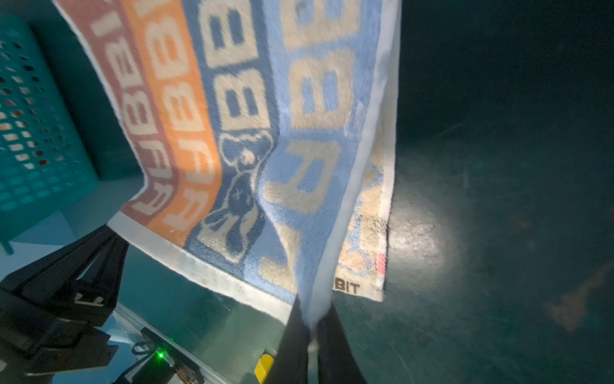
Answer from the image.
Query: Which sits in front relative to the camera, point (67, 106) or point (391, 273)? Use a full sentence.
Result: Point (67, 106) and point (391, 273) differ in depth, and the closer of them is point (391, 273).
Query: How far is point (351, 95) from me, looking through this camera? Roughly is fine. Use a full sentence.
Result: Point (351, 95) lies at roughly 11 cm from the camera.
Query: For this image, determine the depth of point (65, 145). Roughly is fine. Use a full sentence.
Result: The distance between the lens and point (65, 145) is 27 cm.
